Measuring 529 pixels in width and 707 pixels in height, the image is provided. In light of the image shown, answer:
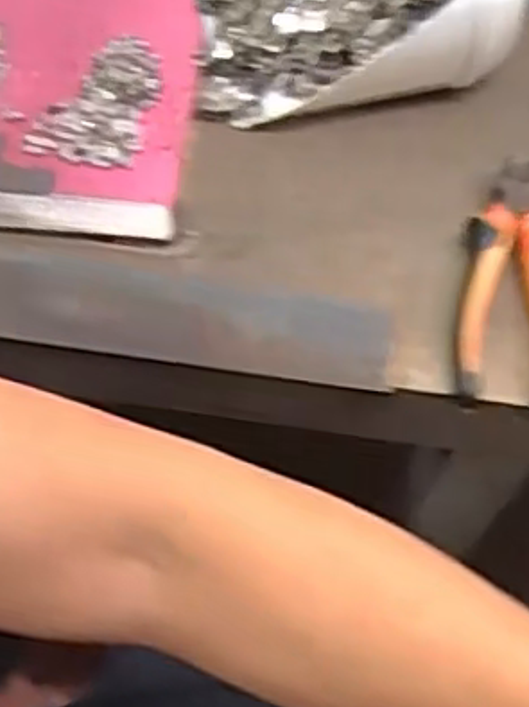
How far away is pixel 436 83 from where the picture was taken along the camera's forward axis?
1.939 ft

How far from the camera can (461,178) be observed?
1.926ft

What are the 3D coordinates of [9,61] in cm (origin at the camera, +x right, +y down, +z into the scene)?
(-15.1, -17.3, 59.7)

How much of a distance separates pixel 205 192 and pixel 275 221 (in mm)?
43

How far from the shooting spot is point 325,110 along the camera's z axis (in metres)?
0.598

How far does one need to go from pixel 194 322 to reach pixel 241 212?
7.8cm

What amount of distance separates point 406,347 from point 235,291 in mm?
92

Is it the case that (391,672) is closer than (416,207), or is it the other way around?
(391,672)

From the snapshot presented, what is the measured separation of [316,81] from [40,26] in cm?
17.0

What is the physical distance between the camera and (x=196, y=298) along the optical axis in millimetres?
537

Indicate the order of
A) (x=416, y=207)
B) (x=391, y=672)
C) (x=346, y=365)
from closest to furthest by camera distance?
1. (x=391, y=672)
2. (x=346, y=365)
3. (x=416, y=207)

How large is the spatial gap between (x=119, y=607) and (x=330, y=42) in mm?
357

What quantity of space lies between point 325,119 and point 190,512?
0.316 metres

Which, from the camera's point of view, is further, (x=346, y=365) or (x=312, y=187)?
(x=312, y=187)

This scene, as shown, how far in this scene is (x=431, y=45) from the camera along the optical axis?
56.3 centimetres

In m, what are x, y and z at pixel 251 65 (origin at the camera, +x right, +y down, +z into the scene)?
(-0.007, -0.170, 0.598)

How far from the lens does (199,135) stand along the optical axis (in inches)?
23.22

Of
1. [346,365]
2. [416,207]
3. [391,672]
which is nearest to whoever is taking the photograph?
[391,672]

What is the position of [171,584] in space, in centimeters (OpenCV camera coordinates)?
(-3.3, 7.8, 36.8)

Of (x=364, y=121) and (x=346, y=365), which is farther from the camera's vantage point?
(x=364, y=121)

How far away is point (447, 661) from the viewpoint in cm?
35.3

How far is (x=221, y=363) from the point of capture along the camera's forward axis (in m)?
0.522

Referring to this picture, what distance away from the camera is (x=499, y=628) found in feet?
1.198
